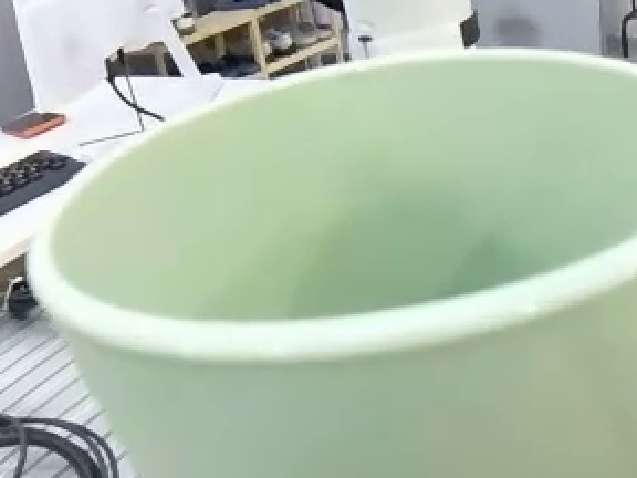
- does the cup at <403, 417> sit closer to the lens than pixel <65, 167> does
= yes
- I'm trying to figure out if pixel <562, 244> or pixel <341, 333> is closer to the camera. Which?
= pixel <341, 333>
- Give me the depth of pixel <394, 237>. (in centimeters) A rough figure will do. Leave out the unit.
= 14
